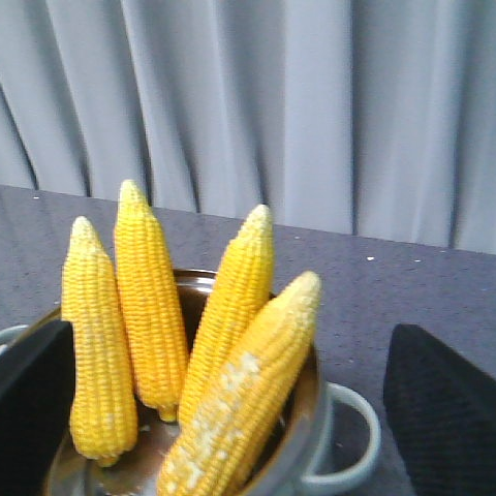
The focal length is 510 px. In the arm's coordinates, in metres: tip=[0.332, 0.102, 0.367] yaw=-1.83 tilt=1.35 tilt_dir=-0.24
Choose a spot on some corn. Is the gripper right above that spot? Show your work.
Corn: pixel (211, 459)
Going straight down, the gripper lands: below the picture
Error right in the picture ≈ -0.033 m
Error up in the picture ≈ 0.102 m
Picture right, in the arm's axes = (cos(yaw), sin(yaw)) = (cos(-1.83), sin(-1.83)) = (-0.256, -0.967)
Picture up, in the arm's axes = (-sin(yaw), cos(yaw)) = (0.967, -0.256)
Move = error right × picture right + error up × picture up = -0.033 × (-0.256, -0.967) + 0.102 × (0.967, -0.256) = (0.107, 0.006) m
Goal = tip + move = (0.332, 0.102) + (0.107, 0.006) = (0.439, 0.108) m
Length of the move = √(0.107² + 0.006²) = 0.107 m
Lined up (within 0.02 m)? 0.107 ≥ 0.02, so no
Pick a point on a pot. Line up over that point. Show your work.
Pot: pixel (296, 454)
Going straight down, the gripper lands: below the picture
Error right in the picture ≈ 0.018 m
Error up in the picture ≈ 0.084 m
Picture right, in the arm's axes = (cos(yaw), sin(yaw)) = (cos(-1.83), sin(-1.83)) = (-0.256, -0.967)
Picture up, in the arm's axes = (-sin(yaw), cos(yaw)) = (0.967, -0.256)
Move = error right × picture right + error up × picture up = 0.018 × (-0.256, -0.967) + 0.084 × (0.967, -0.256) = (0.077, -0.039) m
Goal = tip + move = (0.332, 0.102) + (0.077, -0.039) = (0.409, 0.063) m
Length of the move = √(0.077² + (-0.039)²) = 0.086 m
Already lined up (within 0.02 m)? 0.086 ≥ 0.02, so no
